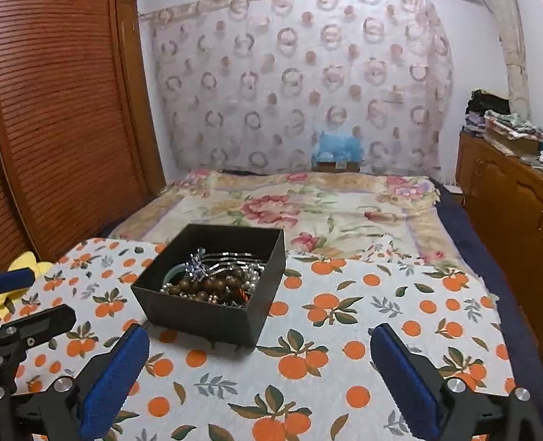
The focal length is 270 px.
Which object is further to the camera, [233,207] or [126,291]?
[233,207]

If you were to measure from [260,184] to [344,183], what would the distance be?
42.3cm

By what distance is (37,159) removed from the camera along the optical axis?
69.7cm

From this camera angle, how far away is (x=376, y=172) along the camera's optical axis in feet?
6.54

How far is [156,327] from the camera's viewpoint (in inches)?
10.41

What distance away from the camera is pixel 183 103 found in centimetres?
205.5

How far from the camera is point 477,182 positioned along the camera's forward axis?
1.49 m

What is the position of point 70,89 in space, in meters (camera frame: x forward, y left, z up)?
(0.800, 0.802, 0.569)

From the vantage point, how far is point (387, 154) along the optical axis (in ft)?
6.26

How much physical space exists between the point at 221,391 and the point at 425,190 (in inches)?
51.65

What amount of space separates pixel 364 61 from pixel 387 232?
4.701ft

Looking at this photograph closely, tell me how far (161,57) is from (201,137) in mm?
818

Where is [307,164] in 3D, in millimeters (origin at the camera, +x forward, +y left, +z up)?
(2122, -282, 447)

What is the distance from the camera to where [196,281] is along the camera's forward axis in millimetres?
283

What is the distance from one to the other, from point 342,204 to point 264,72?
4.274ft

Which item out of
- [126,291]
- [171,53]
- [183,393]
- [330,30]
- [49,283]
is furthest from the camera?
[171,53]

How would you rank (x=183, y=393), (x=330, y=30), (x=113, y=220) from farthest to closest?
(x=330, y=30), (x=113, y=220), (x=183, y=393)

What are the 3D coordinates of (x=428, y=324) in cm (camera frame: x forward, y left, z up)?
(23.5, -16.5, -10.2)

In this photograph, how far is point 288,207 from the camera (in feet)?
3.82

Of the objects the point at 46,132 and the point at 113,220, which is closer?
the point at 46,132

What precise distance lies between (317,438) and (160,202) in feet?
4.04

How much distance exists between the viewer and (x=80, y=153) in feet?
3.00

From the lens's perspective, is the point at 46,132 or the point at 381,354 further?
the point at 46,132
